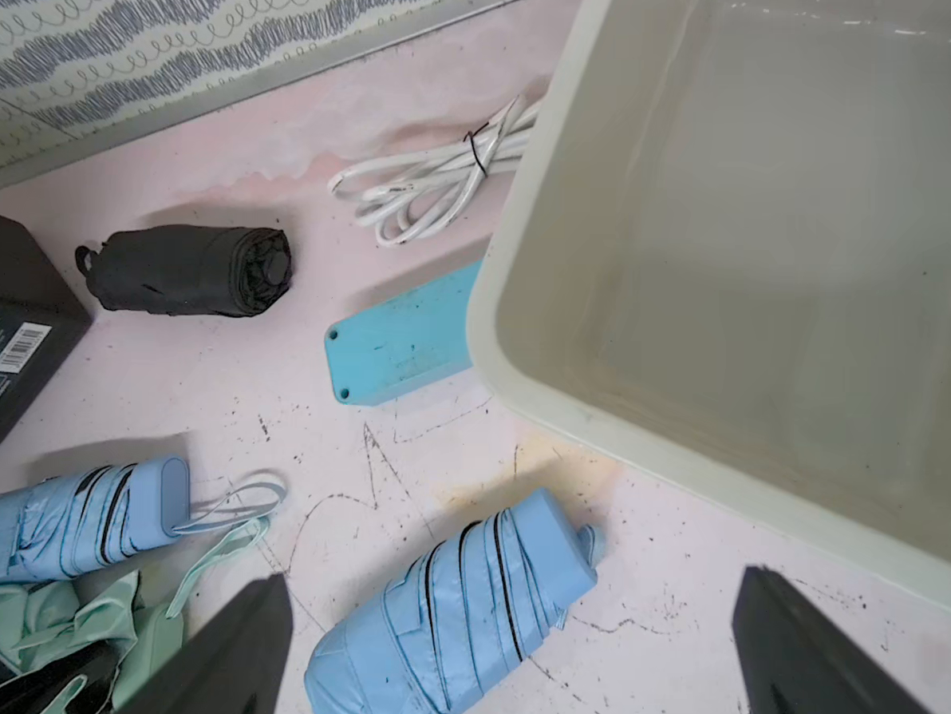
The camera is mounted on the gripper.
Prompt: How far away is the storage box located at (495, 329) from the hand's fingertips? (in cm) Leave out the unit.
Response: 10.0

